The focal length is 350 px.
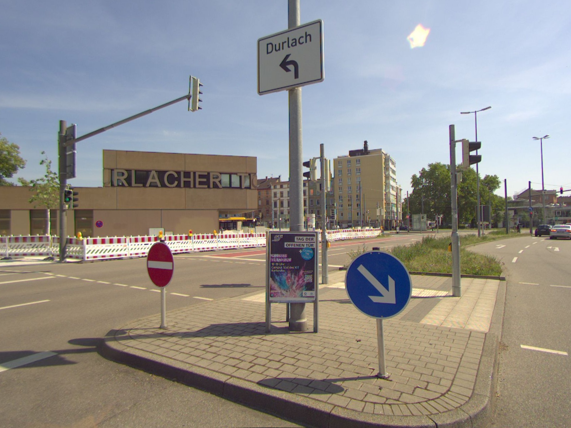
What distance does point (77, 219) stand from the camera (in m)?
27.2

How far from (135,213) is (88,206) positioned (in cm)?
361

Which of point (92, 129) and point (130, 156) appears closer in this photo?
point (92, 129)

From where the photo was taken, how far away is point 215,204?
30890mm

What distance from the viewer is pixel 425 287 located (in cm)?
803

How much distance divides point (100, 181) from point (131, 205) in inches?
115

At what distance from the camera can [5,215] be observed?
84.4 ft

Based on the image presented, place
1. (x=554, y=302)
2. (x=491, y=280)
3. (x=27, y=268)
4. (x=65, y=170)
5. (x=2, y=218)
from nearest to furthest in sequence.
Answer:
(x=554, y=302)
(x=491, y=280)
(x=27, y=268)
(x=65, y=170)
(x=2, y=218)

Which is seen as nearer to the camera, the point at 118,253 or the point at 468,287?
the point at 468,287

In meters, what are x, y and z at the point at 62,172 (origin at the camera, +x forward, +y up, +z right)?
(15.69, 1.82, -10.17)

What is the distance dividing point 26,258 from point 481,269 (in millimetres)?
17551

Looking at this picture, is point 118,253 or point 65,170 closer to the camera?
point 65,170

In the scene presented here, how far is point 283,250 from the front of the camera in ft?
14.7

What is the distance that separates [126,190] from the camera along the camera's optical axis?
28376mm

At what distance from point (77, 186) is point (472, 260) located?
27.5 metres

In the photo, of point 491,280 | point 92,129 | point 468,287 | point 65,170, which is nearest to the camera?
point 468,287

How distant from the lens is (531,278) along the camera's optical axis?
378 inches

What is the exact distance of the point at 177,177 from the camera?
30.0 metres

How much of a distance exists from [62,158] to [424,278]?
16.0 metres

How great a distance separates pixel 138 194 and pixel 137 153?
3268 mm

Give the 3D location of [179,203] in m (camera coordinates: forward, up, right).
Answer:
(29.82, 0.84, -9.11)

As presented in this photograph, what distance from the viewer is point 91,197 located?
90.2 feet

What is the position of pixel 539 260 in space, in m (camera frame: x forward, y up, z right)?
(14.37, -1.77, 10.12)
